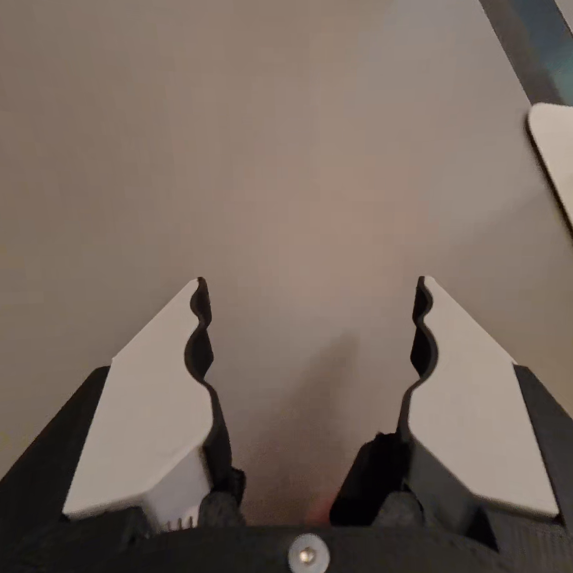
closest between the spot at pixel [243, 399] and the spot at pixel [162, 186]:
spot at pixel [243, 399]
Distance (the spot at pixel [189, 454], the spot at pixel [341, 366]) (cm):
11
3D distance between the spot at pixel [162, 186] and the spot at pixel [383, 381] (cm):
14
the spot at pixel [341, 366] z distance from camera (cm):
16
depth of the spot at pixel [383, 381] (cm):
16
